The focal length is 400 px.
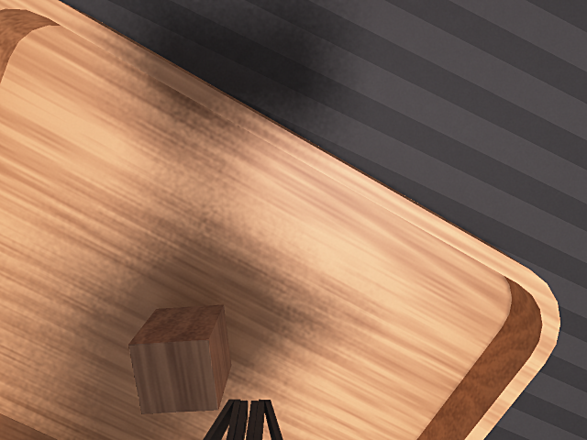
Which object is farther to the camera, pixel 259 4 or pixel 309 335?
pixel 309 335

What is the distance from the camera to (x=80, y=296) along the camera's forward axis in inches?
6.64

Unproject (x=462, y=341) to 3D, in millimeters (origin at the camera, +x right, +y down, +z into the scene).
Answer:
(71, 51, 170)

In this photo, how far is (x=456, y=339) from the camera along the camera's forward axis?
0.557ft

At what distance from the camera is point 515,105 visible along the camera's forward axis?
0.150 meters

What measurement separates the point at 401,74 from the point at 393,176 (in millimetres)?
37

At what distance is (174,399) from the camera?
0.146m

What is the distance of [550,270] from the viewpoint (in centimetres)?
16.5

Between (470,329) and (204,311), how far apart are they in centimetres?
11.0

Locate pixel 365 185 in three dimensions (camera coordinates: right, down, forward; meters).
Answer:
(0.024, -0.011, 0.134)

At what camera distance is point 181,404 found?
147 mm

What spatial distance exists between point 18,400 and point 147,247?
0.097 meters

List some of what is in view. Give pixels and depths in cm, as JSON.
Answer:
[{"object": "tray", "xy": [239, 236], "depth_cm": 16.1}, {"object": "cube", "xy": [182, 359], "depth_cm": 14.2}]

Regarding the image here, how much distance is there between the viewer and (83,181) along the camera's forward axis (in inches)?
6.19

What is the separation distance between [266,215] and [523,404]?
0.142 m

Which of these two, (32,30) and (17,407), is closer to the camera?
(32,30)

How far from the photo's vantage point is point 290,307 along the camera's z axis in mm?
168

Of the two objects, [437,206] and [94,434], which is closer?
[437,206]
